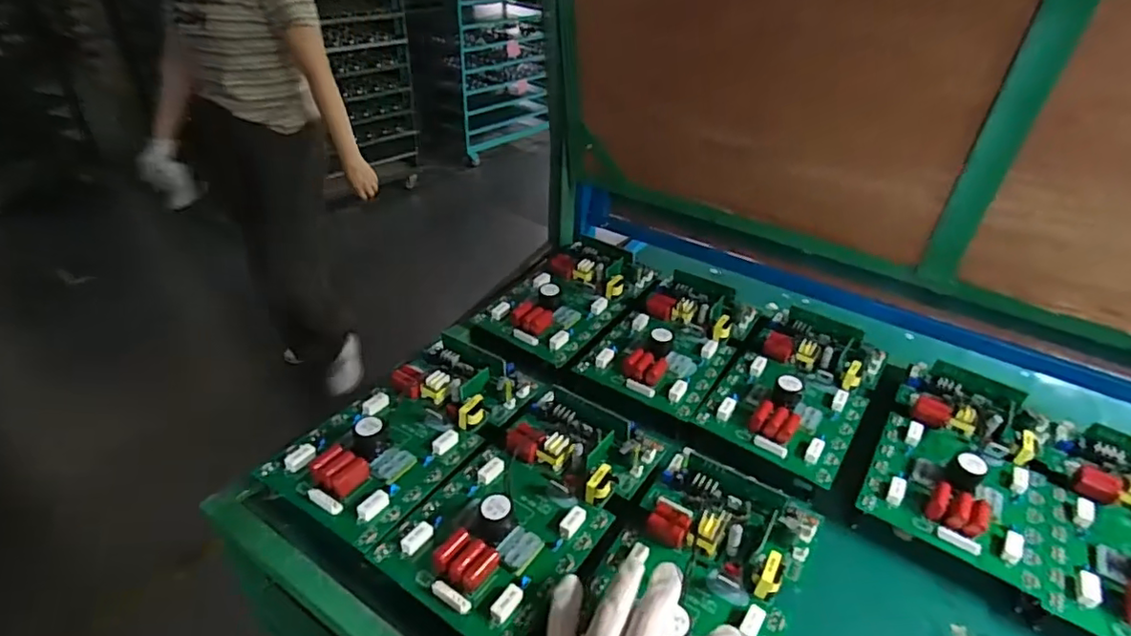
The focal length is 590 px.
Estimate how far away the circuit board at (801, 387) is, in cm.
57.6
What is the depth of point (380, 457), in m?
0.496
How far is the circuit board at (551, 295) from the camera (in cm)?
69.0
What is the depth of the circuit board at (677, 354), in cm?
63.3
